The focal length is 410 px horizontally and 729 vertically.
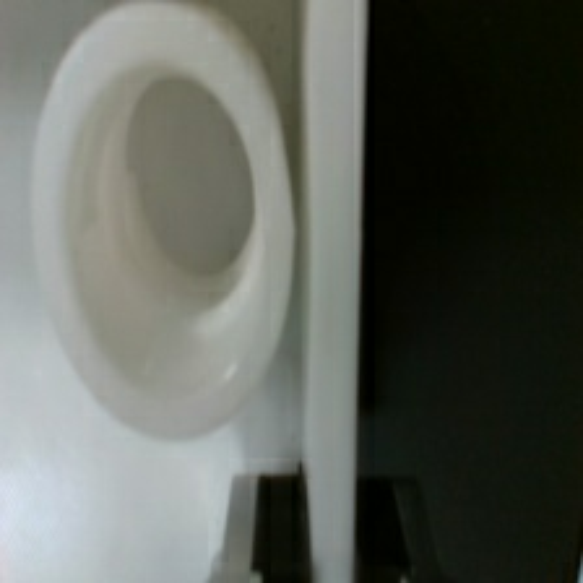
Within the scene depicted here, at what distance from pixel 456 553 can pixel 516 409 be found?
26mm

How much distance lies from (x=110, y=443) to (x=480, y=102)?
81mm

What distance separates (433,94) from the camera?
8.3cm

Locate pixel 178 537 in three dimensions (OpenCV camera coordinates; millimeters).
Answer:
(-23, 28, 82)

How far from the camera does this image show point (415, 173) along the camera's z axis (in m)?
0.086

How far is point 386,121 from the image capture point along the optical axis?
0.083 meters

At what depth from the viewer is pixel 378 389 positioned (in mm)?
93

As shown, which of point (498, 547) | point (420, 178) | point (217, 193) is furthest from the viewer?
point (498, 547)

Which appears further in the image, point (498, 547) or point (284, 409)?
point (498, 547)

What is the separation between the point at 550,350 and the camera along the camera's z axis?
0.314 feet

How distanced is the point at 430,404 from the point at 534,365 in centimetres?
2.5

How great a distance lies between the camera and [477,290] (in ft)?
0.300

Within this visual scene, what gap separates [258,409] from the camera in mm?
77

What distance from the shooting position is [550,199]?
88mm

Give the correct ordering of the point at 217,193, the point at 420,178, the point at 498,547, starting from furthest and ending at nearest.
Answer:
the point at 498,547 > the point at 420,178 > the point at 217,193

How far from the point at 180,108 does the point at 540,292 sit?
0.262 ft

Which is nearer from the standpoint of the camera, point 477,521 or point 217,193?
point 217,193

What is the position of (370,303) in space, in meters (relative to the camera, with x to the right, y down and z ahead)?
(0.017, 0.002, 0.090)

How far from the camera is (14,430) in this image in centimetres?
7.6

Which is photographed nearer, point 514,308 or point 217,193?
point 217,193

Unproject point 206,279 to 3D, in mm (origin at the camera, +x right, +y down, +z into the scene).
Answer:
(-14, -1, 66)
